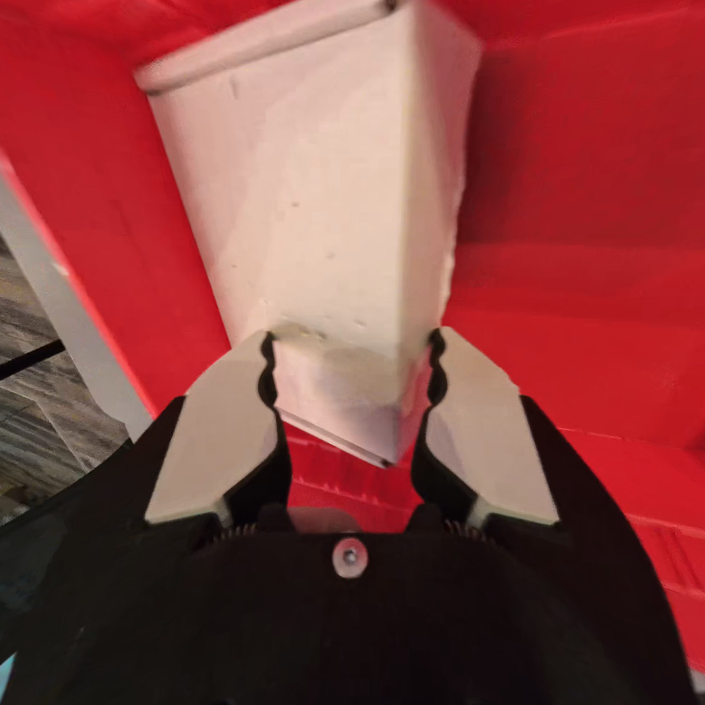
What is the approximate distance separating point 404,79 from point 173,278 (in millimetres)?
120

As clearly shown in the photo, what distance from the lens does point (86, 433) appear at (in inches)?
91.82

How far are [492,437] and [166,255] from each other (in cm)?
14.6

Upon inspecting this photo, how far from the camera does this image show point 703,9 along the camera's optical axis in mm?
93

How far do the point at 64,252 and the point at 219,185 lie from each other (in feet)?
0.197

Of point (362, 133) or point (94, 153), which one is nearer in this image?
point (362, 133)

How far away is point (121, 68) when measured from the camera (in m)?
0.108

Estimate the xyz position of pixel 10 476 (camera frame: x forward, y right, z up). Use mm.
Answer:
(3518, -4069, -1470)

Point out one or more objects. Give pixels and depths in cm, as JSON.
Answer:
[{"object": "red bin", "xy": [572, 191], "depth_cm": 12.5}, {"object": "closed white mailer box", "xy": [324, 191], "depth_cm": 9.4}]

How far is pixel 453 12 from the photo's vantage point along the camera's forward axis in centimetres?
9.4

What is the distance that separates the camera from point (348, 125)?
0.081 metres

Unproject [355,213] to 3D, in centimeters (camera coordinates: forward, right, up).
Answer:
(9.3, 0.1, 4.4)

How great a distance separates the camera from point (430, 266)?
10.9 cm

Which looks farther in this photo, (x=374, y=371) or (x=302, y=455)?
(x=302, y=455)

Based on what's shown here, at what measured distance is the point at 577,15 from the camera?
98mm

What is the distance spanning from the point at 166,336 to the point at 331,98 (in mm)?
119

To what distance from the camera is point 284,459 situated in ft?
0.243

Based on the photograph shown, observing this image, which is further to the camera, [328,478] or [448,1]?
[328,478]
